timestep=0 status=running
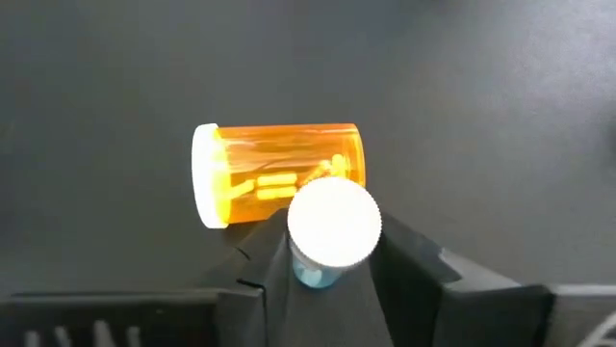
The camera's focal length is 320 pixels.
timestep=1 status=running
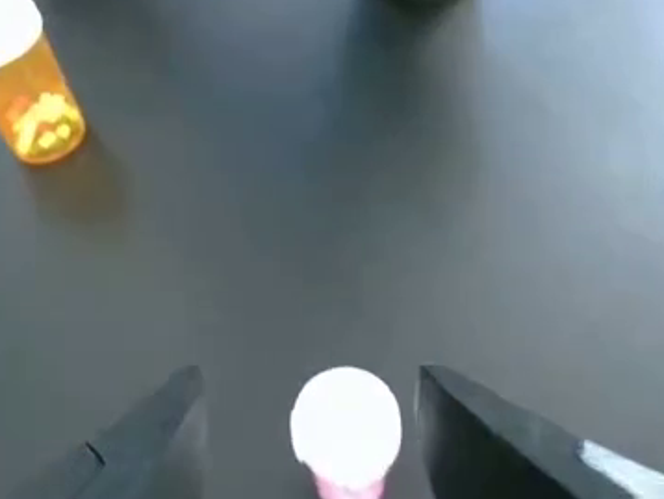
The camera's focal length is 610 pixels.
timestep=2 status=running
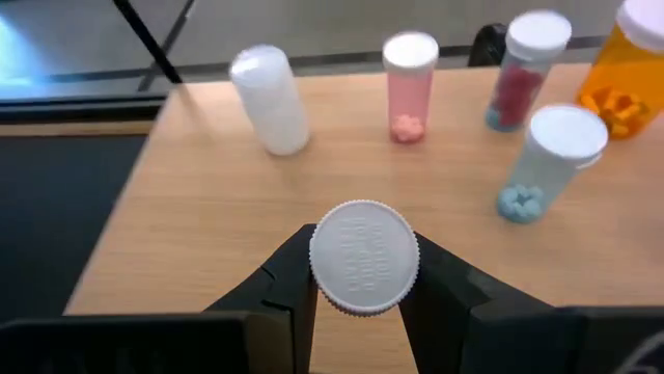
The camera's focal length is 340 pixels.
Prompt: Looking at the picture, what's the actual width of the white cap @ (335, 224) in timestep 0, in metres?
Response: 0.026 m

